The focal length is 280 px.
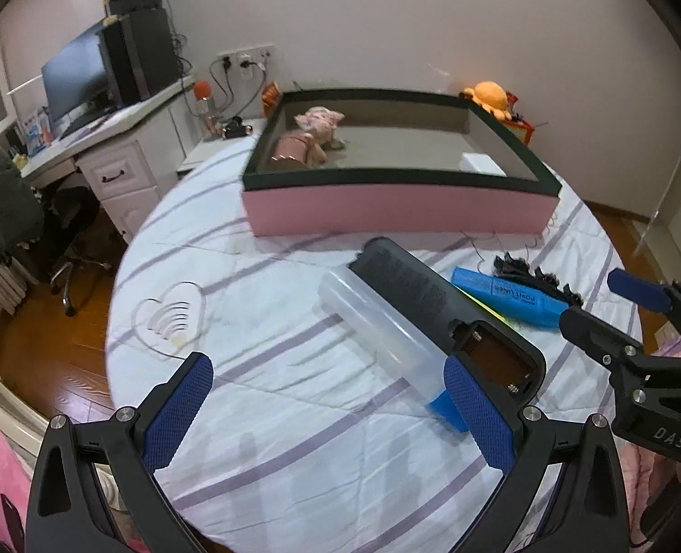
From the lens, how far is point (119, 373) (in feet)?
0.478

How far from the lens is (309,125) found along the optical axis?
275mm

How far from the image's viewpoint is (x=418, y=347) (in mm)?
152

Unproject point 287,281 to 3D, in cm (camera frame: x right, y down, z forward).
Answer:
(-3.7, 0.4, 19.5)

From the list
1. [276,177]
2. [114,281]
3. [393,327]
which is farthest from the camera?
[114,281]

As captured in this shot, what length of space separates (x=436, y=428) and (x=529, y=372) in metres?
0.062

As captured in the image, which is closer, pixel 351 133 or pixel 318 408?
pixel 318 408

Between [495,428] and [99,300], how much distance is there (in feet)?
5.161

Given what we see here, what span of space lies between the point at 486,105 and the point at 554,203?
97.0cm

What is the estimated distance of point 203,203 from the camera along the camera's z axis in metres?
0.255

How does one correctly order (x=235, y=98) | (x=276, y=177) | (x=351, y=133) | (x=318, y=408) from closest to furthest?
1. (x=318, y=408)
2. (x=276, y=177)
3. (x=351, y=133)
4. (x=235, y=98)

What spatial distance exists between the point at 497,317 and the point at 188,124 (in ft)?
3.981

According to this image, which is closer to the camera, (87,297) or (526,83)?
(526,83)

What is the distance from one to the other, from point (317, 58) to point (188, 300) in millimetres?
1137

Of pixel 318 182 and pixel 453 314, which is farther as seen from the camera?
pixel 318 182

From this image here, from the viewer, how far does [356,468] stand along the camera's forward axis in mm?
121

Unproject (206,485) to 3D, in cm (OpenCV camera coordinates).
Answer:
(-7.2, 11.5, 10.8)

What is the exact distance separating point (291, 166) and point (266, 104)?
37.67 inches

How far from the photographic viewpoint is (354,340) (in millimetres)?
168

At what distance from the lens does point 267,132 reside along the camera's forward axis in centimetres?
25.1

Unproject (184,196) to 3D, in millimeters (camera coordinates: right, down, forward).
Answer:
(-170, -88, 264)

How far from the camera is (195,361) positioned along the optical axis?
0.317ft

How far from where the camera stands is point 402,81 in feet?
3.128
